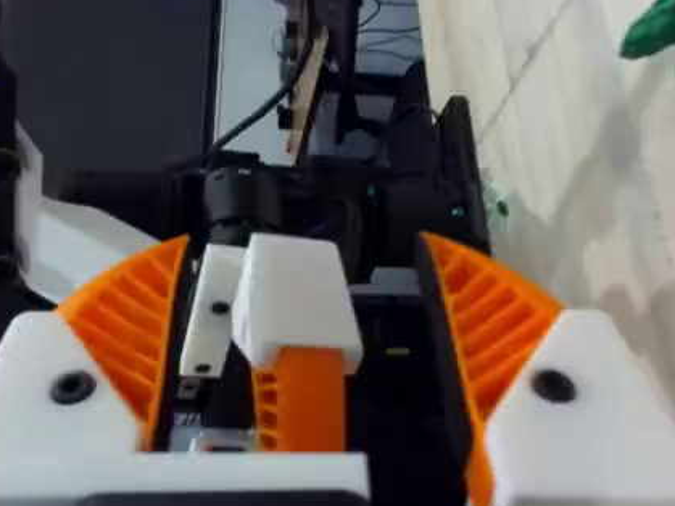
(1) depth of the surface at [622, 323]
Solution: 27.7 cm.
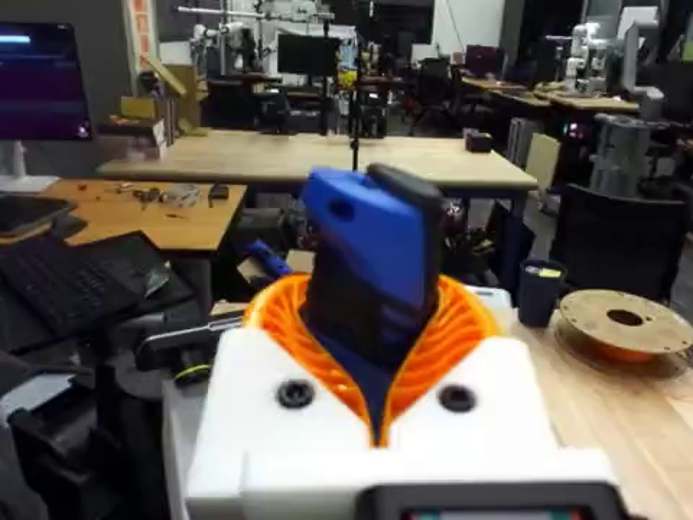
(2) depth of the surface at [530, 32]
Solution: 572.4 cm.
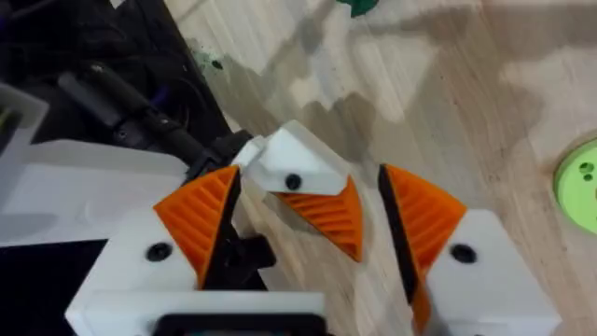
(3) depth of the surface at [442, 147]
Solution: 33.5 cm.
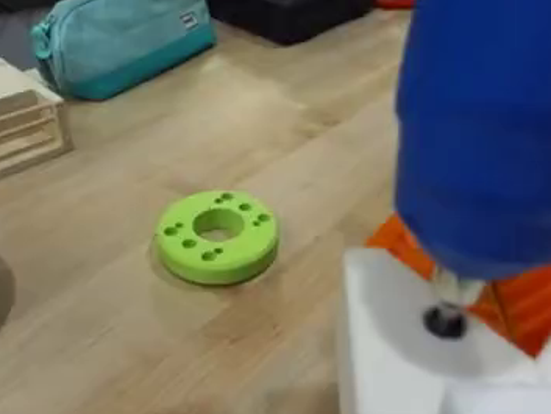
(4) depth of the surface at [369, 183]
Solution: 51.2 cm.
